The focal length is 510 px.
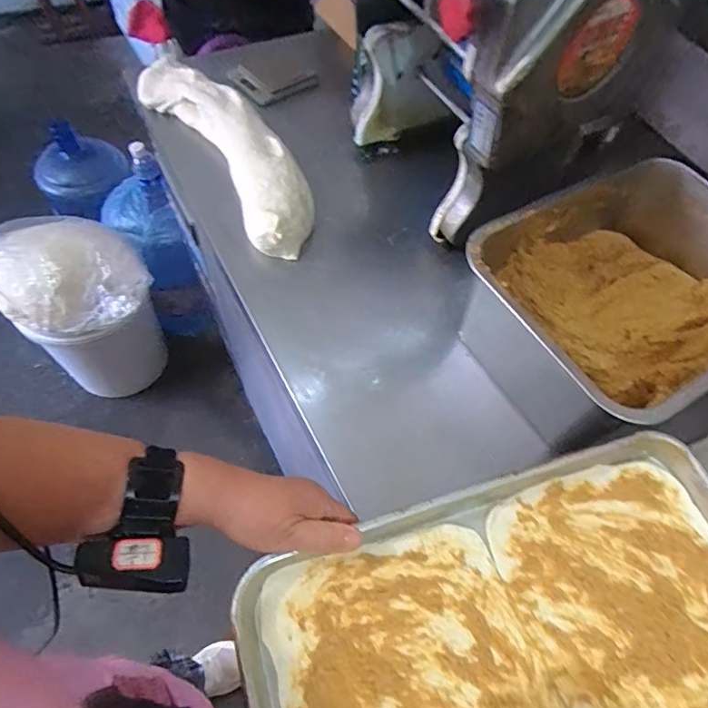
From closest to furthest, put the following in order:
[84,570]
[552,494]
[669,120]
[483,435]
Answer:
[84,570]
[552,494]
[483,435]
[669,120]

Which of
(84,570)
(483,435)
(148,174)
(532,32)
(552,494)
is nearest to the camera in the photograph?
(84,570)

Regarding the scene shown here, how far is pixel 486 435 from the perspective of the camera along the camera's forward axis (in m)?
0.657

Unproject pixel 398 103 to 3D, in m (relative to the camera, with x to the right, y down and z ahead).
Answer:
(0.070, -0.384, 0.803)

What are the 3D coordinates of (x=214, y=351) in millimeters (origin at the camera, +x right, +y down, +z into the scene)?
(-422, -4, 1556)

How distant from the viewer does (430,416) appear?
69.2 centimetres

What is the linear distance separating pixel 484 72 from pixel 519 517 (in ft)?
1.398

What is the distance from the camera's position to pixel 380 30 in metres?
0.705

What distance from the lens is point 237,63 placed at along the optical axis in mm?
952

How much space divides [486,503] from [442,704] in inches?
6.03

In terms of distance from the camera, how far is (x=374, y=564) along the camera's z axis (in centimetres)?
39.2

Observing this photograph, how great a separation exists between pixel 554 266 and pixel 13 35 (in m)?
2.317

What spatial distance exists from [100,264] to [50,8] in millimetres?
1275

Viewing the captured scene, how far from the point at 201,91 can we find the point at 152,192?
0.595 m

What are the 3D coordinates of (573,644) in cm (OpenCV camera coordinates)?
(16.6, 22.0, 36.8)

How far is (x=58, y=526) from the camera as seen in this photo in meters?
0.331

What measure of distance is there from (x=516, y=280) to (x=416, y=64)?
1.200ft

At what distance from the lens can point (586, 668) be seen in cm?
36.1

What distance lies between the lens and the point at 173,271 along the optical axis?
4.519 feet

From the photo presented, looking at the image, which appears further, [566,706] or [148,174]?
[148,174]

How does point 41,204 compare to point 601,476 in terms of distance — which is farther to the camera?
point 41,204

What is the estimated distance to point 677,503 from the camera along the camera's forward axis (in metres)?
0.430

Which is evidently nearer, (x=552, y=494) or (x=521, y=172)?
(x=552, y=494)
